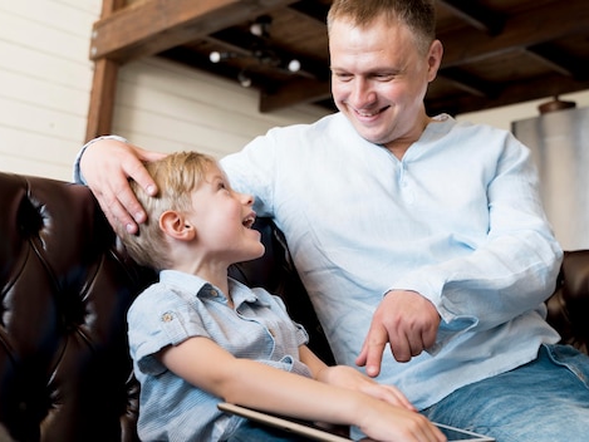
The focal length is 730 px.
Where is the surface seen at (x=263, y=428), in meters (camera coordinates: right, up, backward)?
(-0.04, -0.29, -1.00)

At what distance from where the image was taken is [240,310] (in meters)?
1.29

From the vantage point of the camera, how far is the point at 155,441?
1164mm

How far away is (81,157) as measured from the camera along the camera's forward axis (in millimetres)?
1408

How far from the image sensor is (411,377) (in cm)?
131

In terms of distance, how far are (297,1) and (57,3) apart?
70.3 inches

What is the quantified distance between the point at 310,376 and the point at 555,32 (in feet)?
13.2

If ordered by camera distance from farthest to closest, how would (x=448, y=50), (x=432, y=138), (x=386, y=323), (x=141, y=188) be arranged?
1. (x=448, y=50)
2. (x=432, y=138)
3. (x=141, y=188)
4. (x=386, y=323)

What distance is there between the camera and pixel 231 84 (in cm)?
632

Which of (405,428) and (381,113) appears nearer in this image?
(405,428)

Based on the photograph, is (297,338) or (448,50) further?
(448,50)

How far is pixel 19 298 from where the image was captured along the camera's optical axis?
1.20m

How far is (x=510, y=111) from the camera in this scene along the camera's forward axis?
609 centimetres

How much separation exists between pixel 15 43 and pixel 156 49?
3.04 feet

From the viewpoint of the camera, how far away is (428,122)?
163 centimetres

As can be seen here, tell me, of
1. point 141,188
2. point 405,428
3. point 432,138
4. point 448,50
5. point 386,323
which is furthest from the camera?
point 448,50

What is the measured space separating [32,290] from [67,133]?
165 inches

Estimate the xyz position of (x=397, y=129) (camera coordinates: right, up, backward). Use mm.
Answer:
(219, 193, -1542)

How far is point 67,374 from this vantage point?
47.6 inches

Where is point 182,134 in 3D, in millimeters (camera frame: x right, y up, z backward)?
(-895, 690, -5881)

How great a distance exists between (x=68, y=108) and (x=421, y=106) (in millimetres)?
4105

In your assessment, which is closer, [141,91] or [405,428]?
[405,428]

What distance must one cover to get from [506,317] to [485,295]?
0.31 feet
